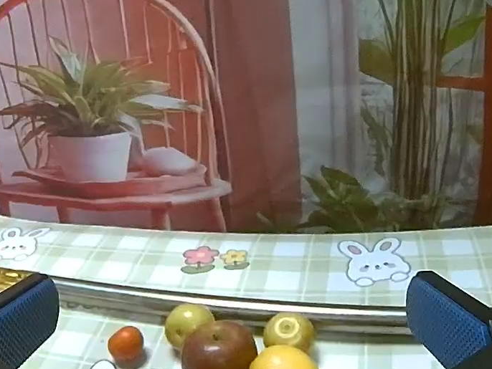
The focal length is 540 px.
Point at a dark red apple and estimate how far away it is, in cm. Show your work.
Location: (219, 350)
Edges: (182, 349), (255, 358)
Apparent size = √((255 - 182)² + (358 - 349)²) = 74 px
Real size ≈ 6.1 cm
Distance from the camera = focal length · real size / apparent size = 540 · 6.1 / 74 = 44.5 cm
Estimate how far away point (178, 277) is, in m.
0.594
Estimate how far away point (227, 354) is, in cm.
41.3
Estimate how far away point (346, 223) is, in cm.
85.1
